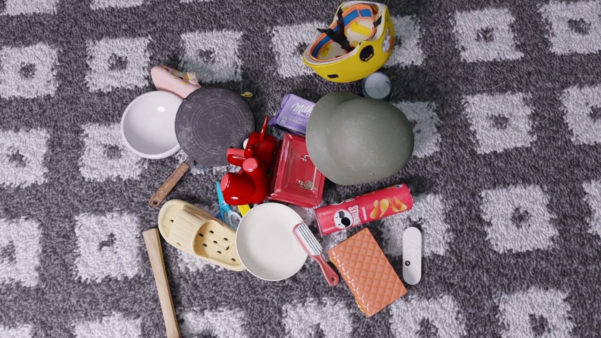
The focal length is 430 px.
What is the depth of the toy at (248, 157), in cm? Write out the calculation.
Edges: (266, 115), (252, 203)
Actual size parallel to the image plane ≈ 21.0 cm
Size in pixels = √((266 - 252)² + (203 - 115)²) = 89 px
Distance from the camera = focal length · actual size / size in pixels = 430 · 21.0 / 89 = 101.5 cm
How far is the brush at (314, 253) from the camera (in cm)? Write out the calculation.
Edges: (296, 224), (337, 284)
Actual size parallel to the image plane ≈ 17.2 cm
Size in pixels = √((337 - 296)² + (284 - 224)²) = 73 px
Distance from the camera = focal length · actual size / size in pixels = 430 · 17.2 / 73 = 101.3 cm
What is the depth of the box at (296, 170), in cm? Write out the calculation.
Edges: (303, 137), (290, 204)
Actual size parallel to the image plane ≈ 16.5 cm
Size in pixels = √((303 - 290)² + (204 - 137)²) = 68 px
Distance from the camera = focal length · actual size / size in pixels = 430 · 16.5 / 68 = 104.3 cm
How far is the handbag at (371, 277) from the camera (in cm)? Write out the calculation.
Edges: (345, 240), (387, 306)
Actual size parallel to the image plane ≈ 18.3 cm
Size in pixels = √((387 - 345)² + (306 - 240)²) = 78 px
Distance from the camera = focal length · actual size / size in pixels = 430 · 18.3 / 78 = 100.9 cm
